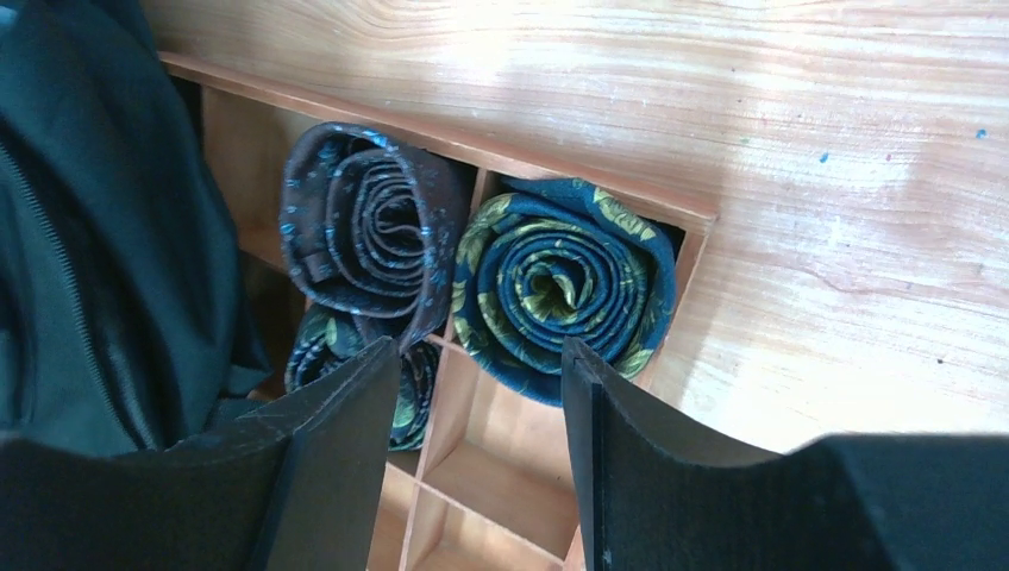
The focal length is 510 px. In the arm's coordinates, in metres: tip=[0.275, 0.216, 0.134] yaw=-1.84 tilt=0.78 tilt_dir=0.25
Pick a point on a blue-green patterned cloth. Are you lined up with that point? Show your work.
Blue-green patterned cloth: pixel (565, 262)
Where the gripper would land if it went straight down: (565, 295)
Gap right in the image ~ -0.001 m
Gap up in the image ~ 0.014 m
Image right, in the arm's axes = (cos(yaw), sin(yaw)) = (cos(-1.84), sin(-1.84)) = (-0.266, -0.964)
Image up, in the arm's axes = (-sin(yaw), cos(yaw)) = (0.964, -0.266)
Move = gap right * image right + gap up * image up = -0.001 * (-0.266, -0.964) + 0.014 * (0.964, -0.266) = (0.014, -0.003) m
Goal = tip + move = (0.275, 0.216) + (0.014, -0.003) = (0.289, 0.213) m
Length of the move = sqrt(0.014**2 + (-0.003)**2) = 0.014 m
Lined up (within 0.02 m)? 0.014 < 0.02, so yes
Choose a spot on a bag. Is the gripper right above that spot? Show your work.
Bag: pixel (135, 356)
Where the gripper would land if it went straight down: (565, 295)
Gap right in the image ~ -0.144 m
Gap up in the image ~ -0.020 m
Image right, in the arm's axes = (cos(yaw), sin(yaw)) = (cos(-1.84), sin(-1.84)) = (-0.266, -0.964)
Image up, in the arm's axes = (-sin(yaw), cos(yaw)) = (0.964, -0.266)
Move = gap right * image right + gap up * image up = -0.144 * (-0.266, -0.964) + (-0.020) * (0.964, -0.266) = (0.019, 0.144) m
Goal = tip + move = (0.275, 0.216) + (0.019, 0.144) = (0.294, 0.360) m
Length of the move = sqrt(0.019**2 + 0.144**2) = 0.145 m
Lined up (within 0.02 m)? 0.145 >= 0.02, so no
